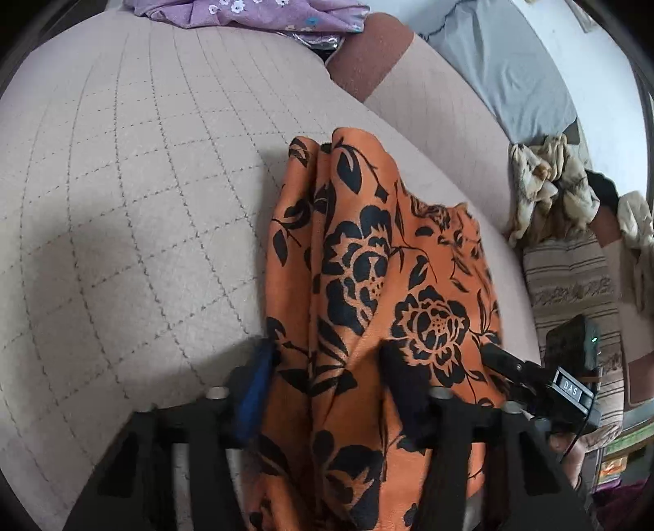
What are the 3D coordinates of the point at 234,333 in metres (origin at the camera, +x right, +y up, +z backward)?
(-0.044, -0.025, -0.112)

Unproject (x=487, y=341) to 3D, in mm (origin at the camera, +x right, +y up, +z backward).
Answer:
(140, -54, -184)

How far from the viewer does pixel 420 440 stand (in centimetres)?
6.1

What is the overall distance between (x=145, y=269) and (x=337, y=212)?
0.311 ft

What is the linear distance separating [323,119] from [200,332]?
263mm

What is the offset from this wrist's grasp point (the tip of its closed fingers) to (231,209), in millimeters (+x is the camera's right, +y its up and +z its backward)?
(-56, 76, -5)

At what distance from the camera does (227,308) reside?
114 millimetres

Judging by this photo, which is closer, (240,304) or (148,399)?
(148,399)

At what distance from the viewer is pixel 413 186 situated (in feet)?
1.07

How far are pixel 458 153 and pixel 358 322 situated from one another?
1.892 feet

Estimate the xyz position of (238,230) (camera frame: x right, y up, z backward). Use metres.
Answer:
(-0.051, 0.028, -0.134)

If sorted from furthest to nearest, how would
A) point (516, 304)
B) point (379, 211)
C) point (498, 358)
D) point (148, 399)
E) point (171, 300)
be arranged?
point (516, 304) > point (498, 358) > point (379, 211) > point (171, 300) > point (148, 399)

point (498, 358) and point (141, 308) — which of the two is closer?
point (141, 308)

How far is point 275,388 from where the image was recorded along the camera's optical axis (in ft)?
0.33

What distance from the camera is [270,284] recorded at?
123mm

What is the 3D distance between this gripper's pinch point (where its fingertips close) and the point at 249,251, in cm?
6.6

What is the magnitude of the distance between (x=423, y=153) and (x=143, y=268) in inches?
22.17

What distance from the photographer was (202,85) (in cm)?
15.5

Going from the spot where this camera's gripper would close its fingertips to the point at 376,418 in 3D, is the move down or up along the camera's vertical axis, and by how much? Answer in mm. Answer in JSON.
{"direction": "down", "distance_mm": 21}

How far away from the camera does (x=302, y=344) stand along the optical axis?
112mm

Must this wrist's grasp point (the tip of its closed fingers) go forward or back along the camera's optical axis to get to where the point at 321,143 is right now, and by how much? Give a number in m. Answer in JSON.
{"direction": "forward", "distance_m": 0.095}

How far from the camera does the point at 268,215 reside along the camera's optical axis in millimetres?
152

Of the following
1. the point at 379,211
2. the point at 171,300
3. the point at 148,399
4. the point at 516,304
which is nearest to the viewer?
the point at 148,399

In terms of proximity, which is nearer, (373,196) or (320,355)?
(320,355)

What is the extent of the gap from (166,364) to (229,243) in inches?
2.80

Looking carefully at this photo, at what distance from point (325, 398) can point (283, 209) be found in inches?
3.82

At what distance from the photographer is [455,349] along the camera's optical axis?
15.2 cm
